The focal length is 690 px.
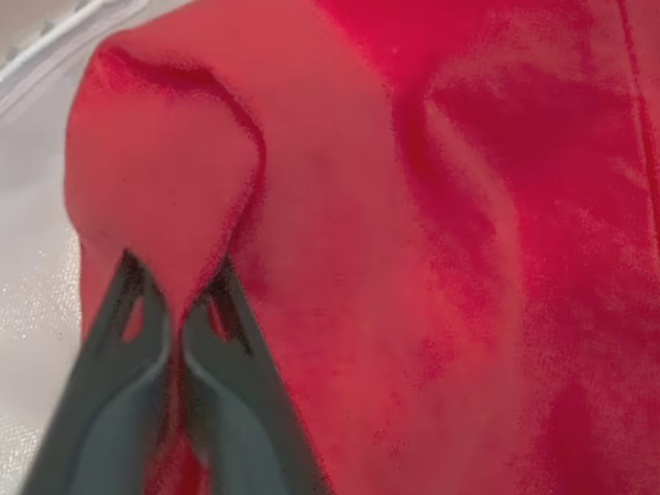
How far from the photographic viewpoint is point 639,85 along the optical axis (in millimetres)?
165

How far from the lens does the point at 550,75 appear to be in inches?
6.52

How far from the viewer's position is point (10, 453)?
200mm

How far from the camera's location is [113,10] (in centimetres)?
18.9

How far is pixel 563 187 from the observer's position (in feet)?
0.54

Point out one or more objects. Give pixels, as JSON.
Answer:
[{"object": "red garment", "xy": [518, 296]}]

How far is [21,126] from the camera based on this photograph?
19.1cm
